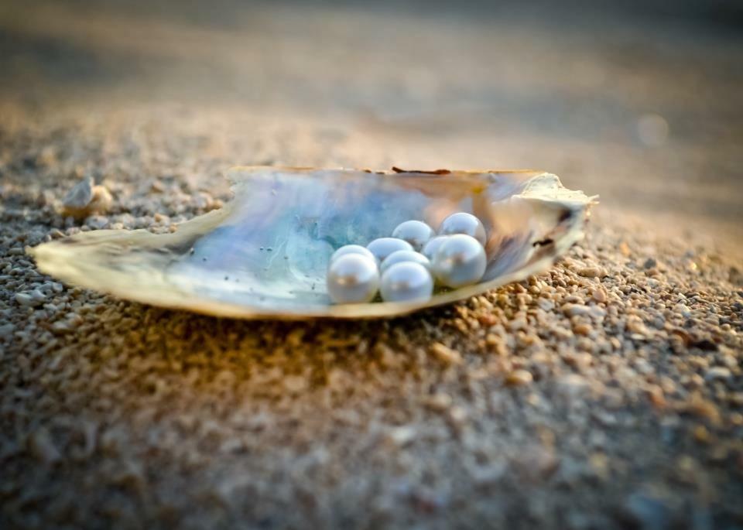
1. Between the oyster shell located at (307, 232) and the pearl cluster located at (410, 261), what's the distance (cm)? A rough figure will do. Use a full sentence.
The distance of the oyster shell located at (307, 232) from the pearl cluster located at (410, 261) is about 3 centimetres.
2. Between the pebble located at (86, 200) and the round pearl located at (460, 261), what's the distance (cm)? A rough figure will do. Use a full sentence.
The distance of the pebble located at (86, 200) from the round pearl located at (460, 261) is about 9 centimetres.
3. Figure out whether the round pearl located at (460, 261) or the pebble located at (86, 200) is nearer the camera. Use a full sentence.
Between the pebble located at (86, 200) and the round pearl located at (460, 261), the lens is nearest to the round pearl.
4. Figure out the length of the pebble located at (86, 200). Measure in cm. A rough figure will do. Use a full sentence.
The estimated length of the pebble located at (86, 200) is 1 centimetre.
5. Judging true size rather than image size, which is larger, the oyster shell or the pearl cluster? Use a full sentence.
Regardless of how they appear in the image, the bigger of the oyster shell and the pearl cluster is the oyster shell.
